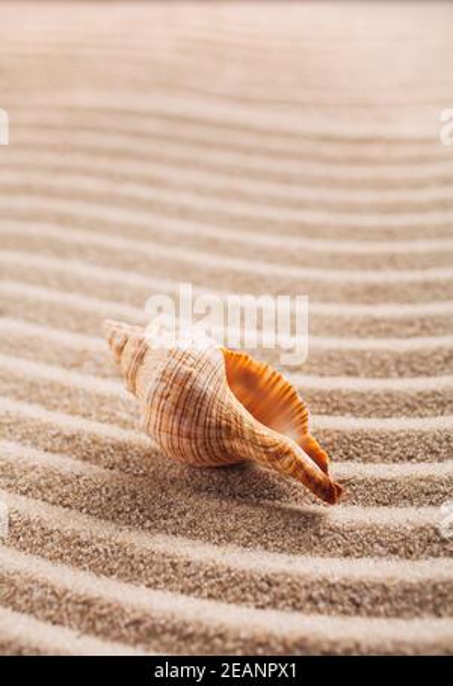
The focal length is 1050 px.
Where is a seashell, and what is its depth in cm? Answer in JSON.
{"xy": [219, 406], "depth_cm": 32.1}
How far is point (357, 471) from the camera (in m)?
0.34
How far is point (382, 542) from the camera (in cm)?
31.6
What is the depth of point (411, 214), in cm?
46.4
